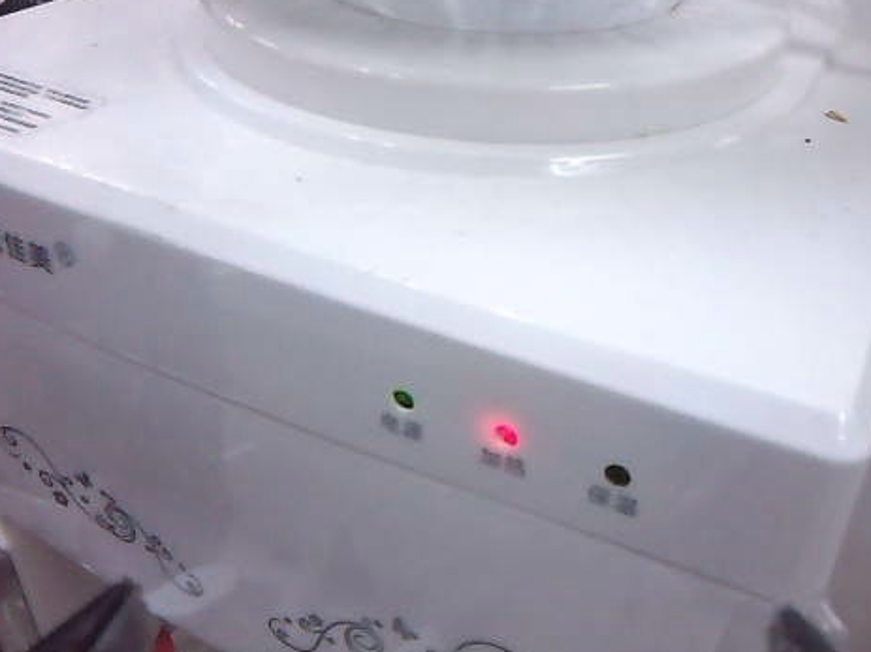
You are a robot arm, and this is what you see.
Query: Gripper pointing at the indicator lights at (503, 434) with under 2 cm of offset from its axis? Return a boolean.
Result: False
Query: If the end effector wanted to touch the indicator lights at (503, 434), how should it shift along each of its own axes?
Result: Right 0.2 cm, down 3.7 cm, forward 6.8 cm
